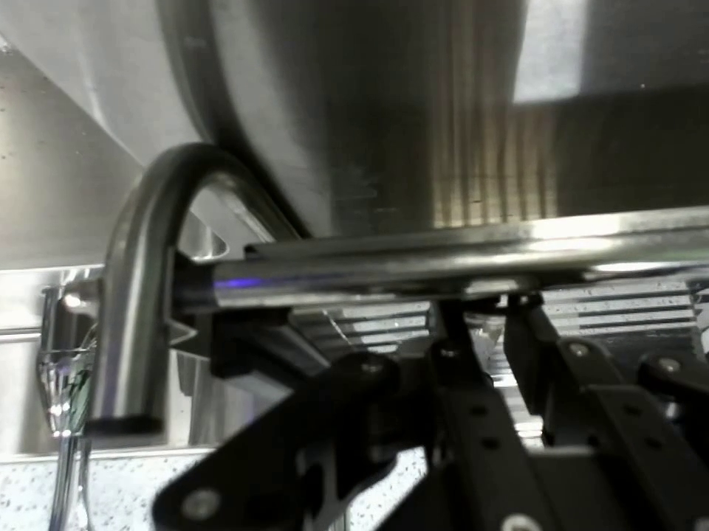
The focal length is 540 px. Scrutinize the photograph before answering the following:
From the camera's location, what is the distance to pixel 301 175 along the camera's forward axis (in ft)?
0.635

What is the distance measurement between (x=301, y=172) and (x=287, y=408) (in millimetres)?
105

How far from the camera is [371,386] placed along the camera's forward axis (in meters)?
0.111

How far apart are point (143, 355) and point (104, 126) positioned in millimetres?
85

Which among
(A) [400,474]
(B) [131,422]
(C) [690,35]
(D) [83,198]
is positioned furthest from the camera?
(A) [400,474]

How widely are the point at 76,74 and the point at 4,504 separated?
0.402 metres

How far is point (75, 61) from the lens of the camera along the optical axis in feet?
0.462

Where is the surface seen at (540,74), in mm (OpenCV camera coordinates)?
(51, -52, 147)

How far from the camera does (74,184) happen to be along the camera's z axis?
12.75 inches

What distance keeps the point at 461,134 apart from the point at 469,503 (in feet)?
0.408

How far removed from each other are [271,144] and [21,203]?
0.224 meters

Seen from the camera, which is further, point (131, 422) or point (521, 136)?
point (521, 136)

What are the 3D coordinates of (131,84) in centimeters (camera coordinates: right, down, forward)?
(-6.0, -4.9, 15.0)

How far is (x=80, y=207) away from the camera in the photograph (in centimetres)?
31.9

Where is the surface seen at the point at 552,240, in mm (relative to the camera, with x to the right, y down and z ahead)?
(43, -5, 117)

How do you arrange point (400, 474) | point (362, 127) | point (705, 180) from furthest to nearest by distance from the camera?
point (400, 474) → point (705, 180) → point (362, 127)

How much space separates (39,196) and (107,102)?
0.203m

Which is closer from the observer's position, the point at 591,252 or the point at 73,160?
the point at 591,252

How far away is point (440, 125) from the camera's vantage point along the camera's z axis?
0.547ft

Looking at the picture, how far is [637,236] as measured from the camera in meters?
0.114

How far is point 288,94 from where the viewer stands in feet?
0.506

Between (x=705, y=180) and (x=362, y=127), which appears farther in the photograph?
(x=705, y=180)

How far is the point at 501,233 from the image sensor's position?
0.122 meters
